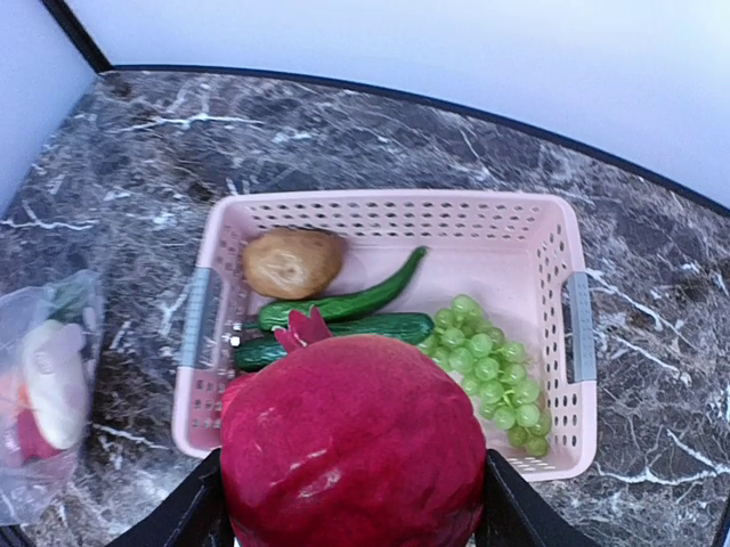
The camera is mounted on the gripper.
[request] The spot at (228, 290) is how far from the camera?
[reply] 0.322 meters
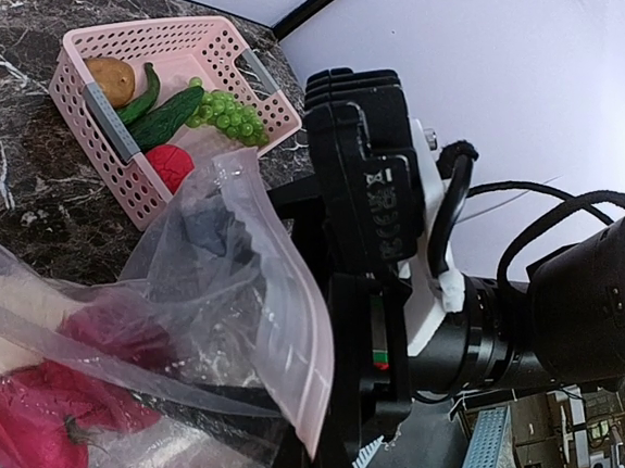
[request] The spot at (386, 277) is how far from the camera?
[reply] 0.141 meters
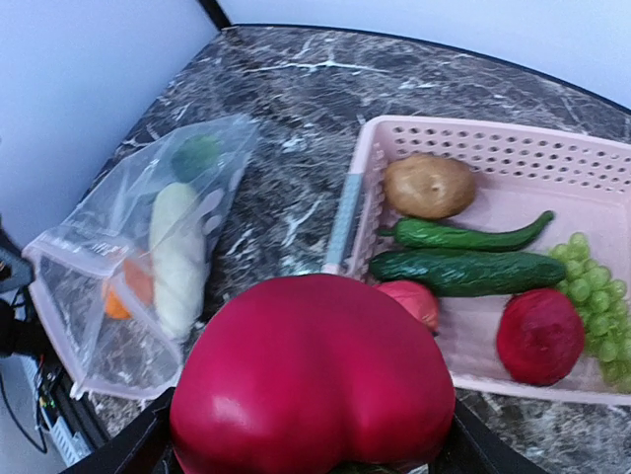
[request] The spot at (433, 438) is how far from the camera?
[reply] 0.065 meters
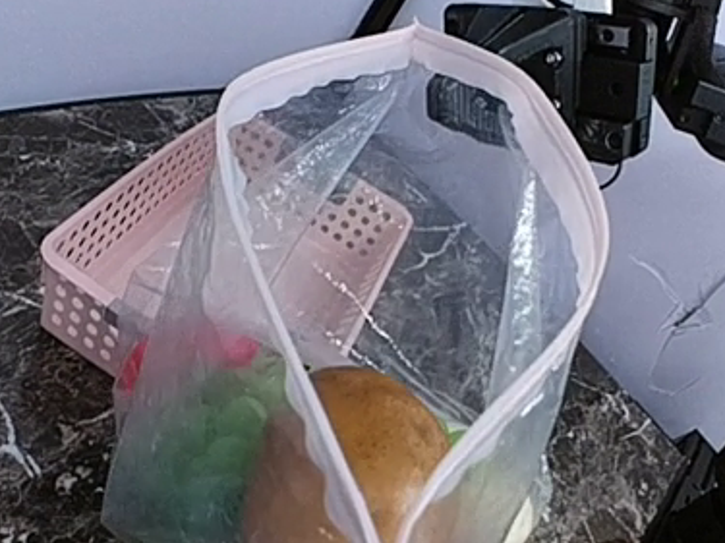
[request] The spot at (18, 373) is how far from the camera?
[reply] 0.407 meters
